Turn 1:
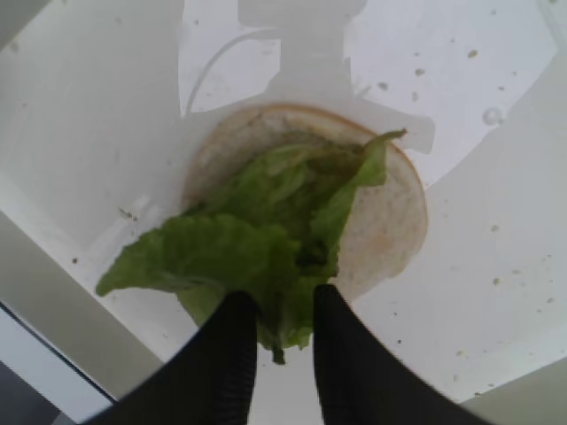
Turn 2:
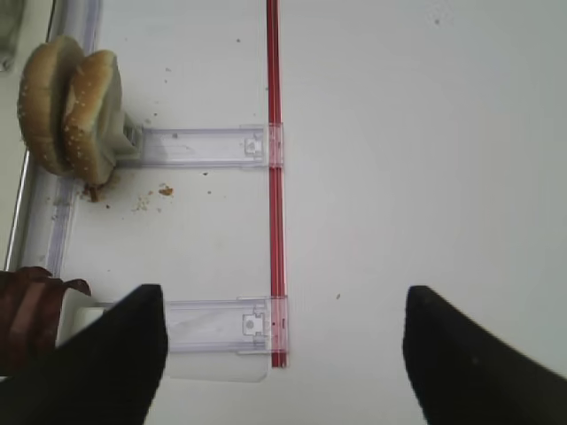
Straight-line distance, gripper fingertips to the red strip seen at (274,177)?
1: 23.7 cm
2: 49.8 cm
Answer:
1
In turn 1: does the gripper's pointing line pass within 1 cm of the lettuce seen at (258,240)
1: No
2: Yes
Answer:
1
